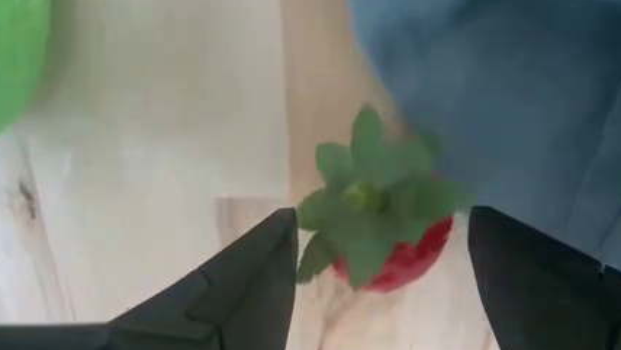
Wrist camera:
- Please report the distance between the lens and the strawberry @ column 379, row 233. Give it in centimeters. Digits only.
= 10.9
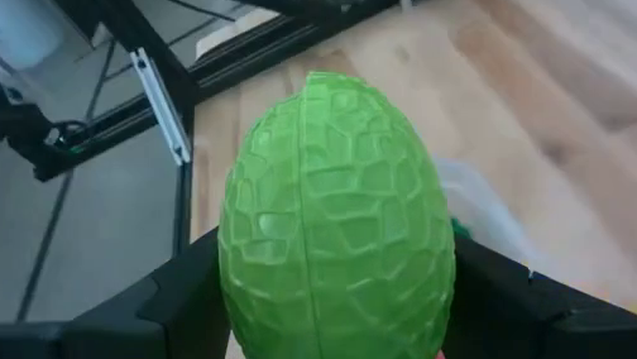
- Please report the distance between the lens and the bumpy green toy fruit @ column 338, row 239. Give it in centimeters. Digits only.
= 7.0
